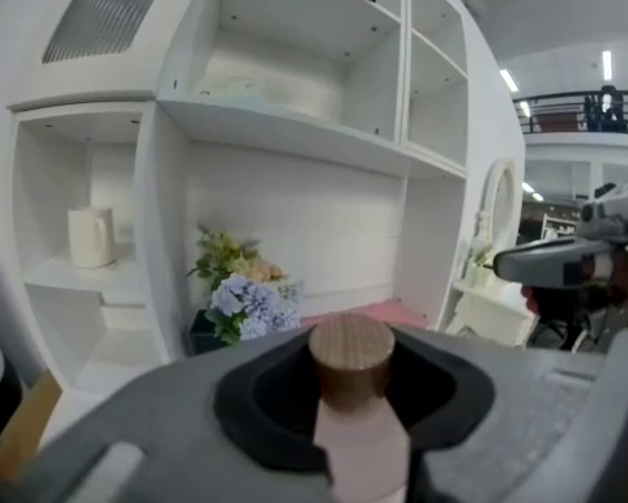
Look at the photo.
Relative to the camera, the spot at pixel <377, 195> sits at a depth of sixty-three centimetres.
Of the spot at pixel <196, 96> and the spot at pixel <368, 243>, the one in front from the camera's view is the spot at pixel <196, 96>.
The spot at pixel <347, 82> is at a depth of forty-five centimetres.
